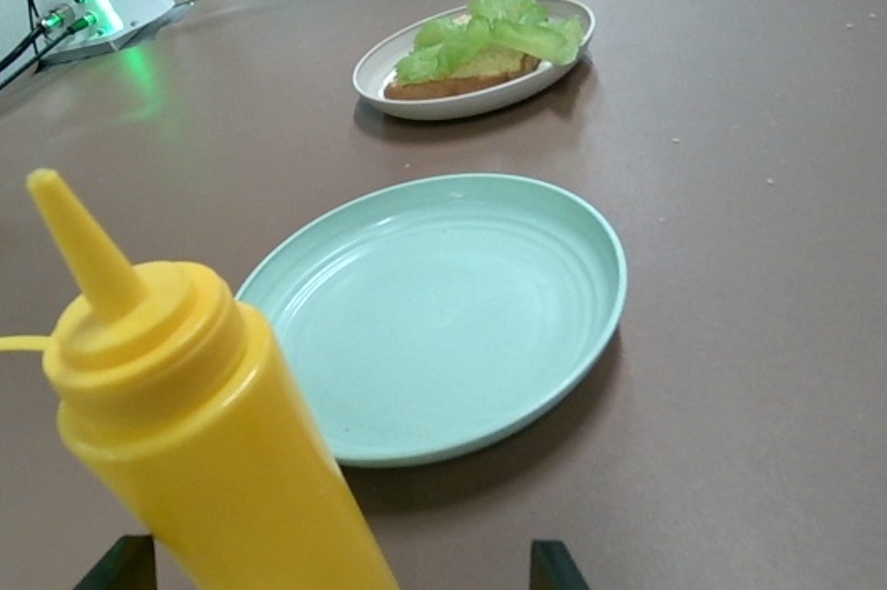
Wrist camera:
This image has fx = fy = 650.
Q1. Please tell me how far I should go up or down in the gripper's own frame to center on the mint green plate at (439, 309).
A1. up 0.046 m

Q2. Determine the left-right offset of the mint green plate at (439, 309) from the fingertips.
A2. right 0.036 m

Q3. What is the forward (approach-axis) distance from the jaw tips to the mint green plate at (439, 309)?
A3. 0.170 m

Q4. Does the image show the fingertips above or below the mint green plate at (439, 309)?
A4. below

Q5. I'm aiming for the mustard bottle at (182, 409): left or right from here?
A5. left

